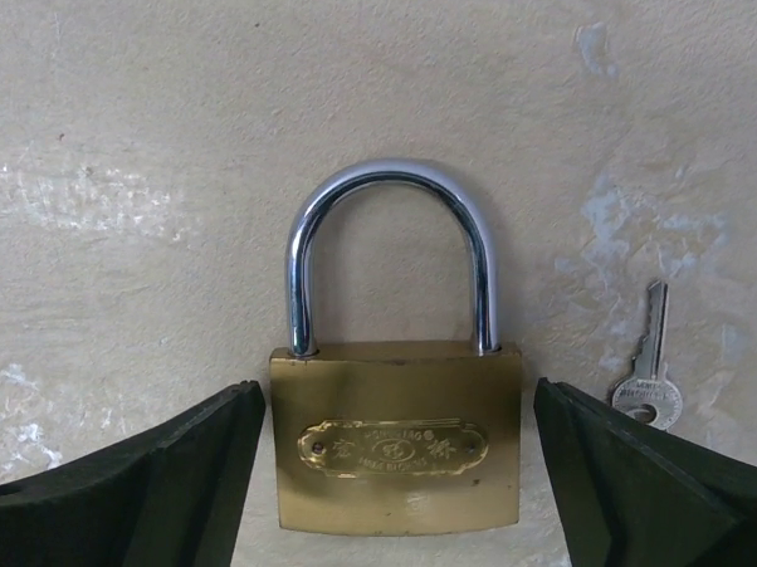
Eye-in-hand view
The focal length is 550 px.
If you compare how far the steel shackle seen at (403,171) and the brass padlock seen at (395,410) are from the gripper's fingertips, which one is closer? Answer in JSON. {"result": "brass padlock"}
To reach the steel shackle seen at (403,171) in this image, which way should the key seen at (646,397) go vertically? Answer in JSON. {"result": "up"}
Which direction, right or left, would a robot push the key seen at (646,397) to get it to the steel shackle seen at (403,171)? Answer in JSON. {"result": "left"}
